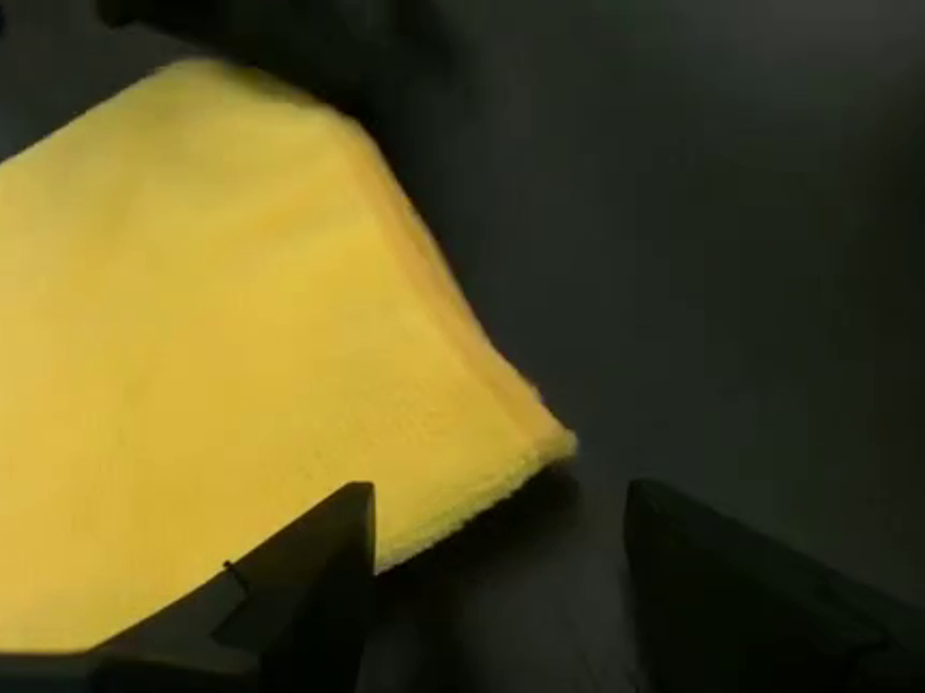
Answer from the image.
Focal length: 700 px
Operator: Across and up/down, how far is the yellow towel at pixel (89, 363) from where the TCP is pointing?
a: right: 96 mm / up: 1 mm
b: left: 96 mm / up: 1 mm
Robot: b
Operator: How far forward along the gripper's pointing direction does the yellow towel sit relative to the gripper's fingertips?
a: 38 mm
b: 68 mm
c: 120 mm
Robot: b
